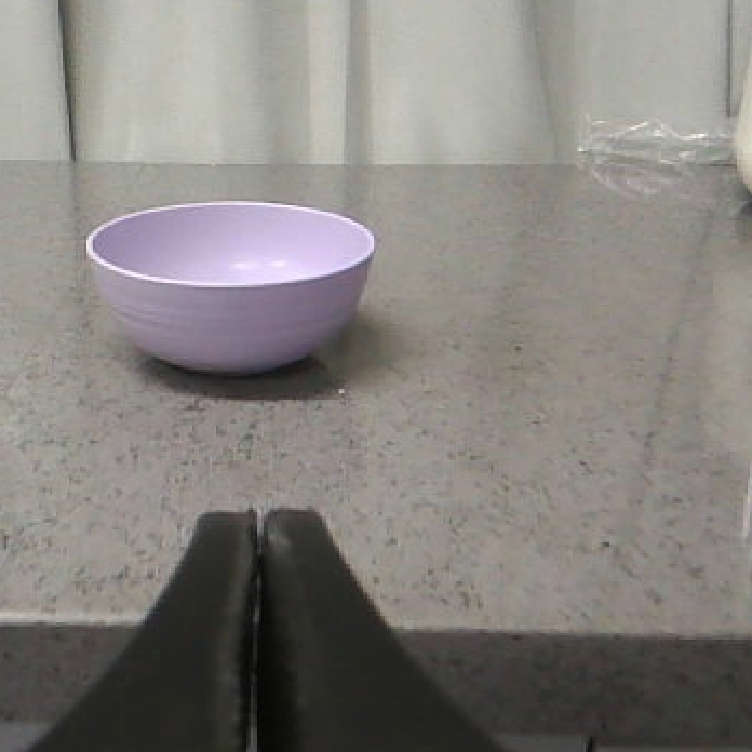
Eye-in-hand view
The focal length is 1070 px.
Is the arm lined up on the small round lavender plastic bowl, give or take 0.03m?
No.
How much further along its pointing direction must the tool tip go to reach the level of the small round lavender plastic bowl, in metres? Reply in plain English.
Roughly 0.311m ahead of the tips.
